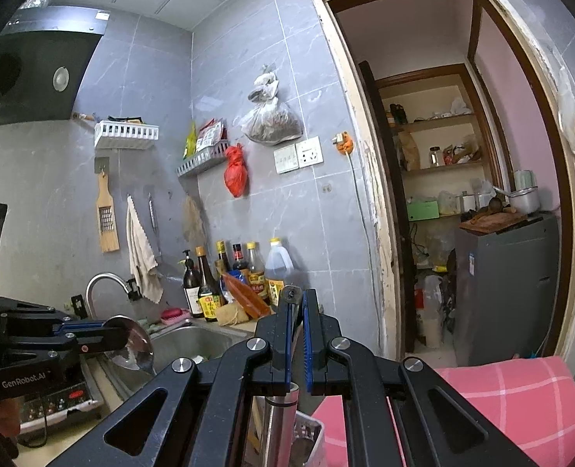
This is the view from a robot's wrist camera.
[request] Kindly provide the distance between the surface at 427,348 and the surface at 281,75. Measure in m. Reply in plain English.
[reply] Just about 1.8 m.
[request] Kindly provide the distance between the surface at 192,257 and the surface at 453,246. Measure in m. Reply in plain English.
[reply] Just about 1.7 m.
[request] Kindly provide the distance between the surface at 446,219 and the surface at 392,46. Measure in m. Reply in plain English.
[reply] Just about 1.5 m.
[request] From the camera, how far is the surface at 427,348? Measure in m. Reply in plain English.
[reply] It's roughly 1.3 m from the lens.
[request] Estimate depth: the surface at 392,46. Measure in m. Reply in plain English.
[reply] That's 1.4 m.
